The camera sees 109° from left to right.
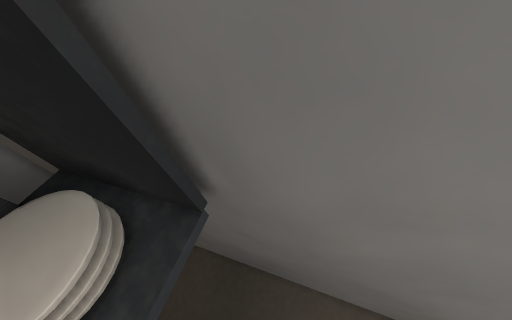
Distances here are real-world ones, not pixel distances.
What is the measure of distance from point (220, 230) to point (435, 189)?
0.786 metres

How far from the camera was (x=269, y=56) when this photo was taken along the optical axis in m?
0.174

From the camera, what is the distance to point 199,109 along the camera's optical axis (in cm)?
26.3

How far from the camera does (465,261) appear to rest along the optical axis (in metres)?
0.349

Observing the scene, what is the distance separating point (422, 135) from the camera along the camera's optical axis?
0.185 m

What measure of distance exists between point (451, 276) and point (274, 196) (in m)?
0.452

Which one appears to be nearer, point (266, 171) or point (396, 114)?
point (396, 114)

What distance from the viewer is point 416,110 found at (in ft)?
0.554

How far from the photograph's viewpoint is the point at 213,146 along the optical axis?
12.80 inches

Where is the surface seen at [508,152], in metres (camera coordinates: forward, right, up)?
(0.171, 0.237, 0.007)

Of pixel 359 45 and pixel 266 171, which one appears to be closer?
pixel 359 45

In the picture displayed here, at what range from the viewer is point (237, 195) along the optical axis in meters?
0.462

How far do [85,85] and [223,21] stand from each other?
0.563 feet

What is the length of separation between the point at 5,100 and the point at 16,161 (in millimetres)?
1138

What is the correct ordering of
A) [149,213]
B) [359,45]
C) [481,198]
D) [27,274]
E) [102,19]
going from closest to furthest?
[359,45], [102,19], [481,198], [27,274], [149,213]

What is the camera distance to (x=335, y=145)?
0.763 ft

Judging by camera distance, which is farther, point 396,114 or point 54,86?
point 54,86

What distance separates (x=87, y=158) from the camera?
42.6cm

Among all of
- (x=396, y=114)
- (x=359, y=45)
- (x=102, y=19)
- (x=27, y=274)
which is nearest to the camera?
(x=359, y=45)

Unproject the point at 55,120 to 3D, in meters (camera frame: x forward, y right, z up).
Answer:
(0.311, -0.342, 0.067)

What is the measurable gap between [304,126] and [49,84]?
0.322 metres

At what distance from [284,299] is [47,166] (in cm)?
175.7

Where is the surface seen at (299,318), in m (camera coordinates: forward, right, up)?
(1.300, 0.310, -1.129)
